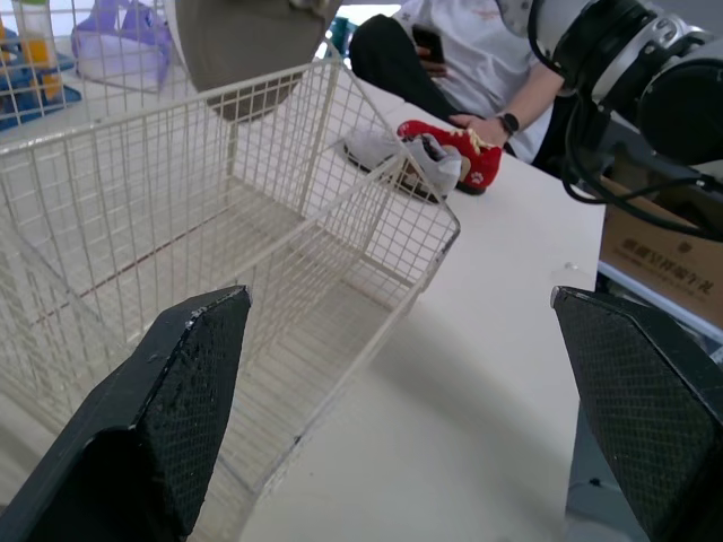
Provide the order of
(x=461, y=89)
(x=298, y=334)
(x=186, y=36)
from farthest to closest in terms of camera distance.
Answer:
1. (x=461, y=89)
2. (x=298, y=334)
3. (x=186, y=36)

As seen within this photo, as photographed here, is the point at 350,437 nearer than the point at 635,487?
No

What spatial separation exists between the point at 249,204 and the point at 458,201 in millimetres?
287

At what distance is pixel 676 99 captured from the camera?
0.264m

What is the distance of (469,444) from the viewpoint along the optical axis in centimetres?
33.6

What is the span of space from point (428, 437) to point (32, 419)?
0.258 m

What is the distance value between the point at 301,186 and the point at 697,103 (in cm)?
31.9

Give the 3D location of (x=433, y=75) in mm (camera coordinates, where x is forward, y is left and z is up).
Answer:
(1124, -168, 495)

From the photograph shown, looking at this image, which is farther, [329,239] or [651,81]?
[329,239]

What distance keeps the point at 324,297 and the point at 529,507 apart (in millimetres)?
228

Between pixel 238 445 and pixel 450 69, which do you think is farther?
pixel 450 69

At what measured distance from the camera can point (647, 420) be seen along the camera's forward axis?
6.9 centimetres

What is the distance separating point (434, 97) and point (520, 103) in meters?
0.239

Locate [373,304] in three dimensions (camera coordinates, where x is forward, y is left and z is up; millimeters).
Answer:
(414, -6, -31)

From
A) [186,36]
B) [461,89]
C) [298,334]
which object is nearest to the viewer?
[186,36]

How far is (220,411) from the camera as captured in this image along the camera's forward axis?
0.274 ft

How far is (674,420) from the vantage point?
0.063 meters

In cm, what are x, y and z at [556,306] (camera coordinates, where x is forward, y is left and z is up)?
(10.1, -4.3, -0.8)

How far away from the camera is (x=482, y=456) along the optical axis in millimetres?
332

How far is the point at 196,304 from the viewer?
3.16 inches

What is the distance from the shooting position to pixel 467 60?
110.7 cm

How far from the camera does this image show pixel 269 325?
1.145 ft

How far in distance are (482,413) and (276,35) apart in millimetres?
315
